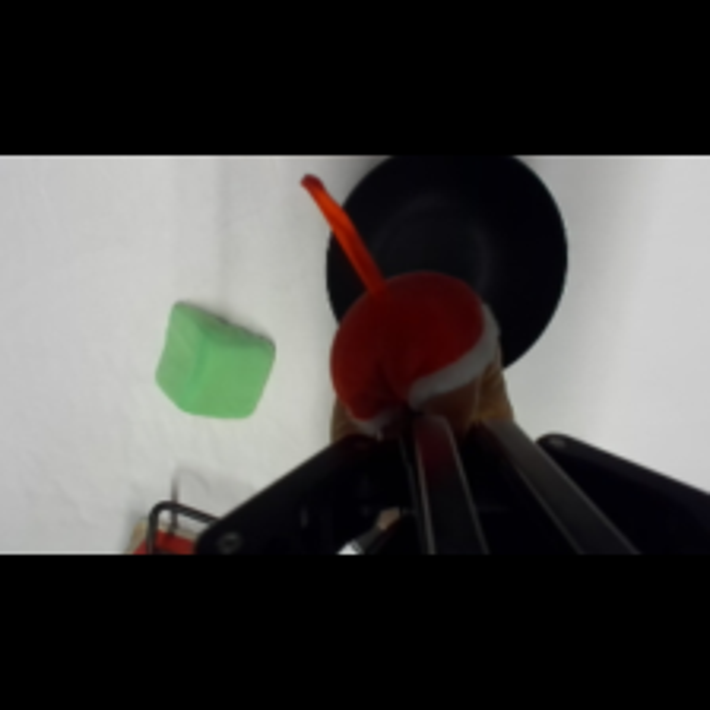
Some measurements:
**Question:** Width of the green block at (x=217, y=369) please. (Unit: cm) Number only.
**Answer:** 9.1

